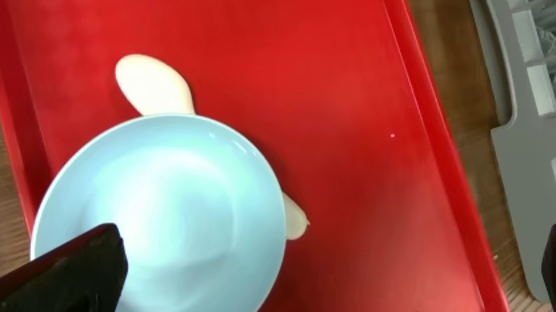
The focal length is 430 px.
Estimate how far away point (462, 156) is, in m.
0.399
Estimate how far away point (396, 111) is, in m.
0.366
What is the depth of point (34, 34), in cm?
24.1
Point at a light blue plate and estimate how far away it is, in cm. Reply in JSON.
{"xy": [170, 176], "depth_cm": 25.1}
